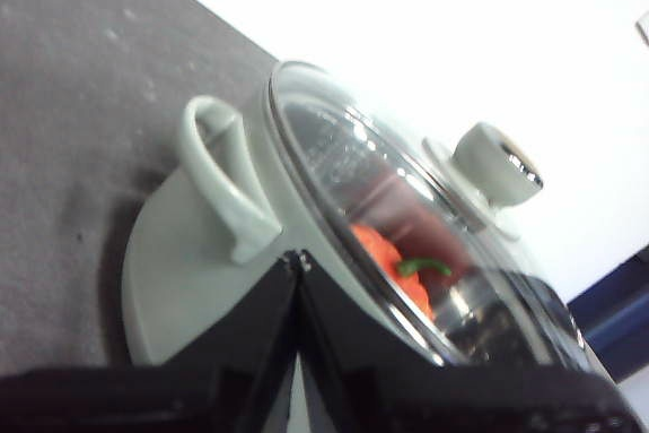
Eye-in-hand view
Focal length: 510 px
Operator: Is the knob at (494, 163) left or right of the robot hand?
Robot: right
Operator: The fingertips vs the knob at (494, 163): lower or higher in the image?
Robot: lower
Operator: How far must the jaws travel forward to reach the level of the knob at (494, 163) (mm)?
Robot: 127 mm
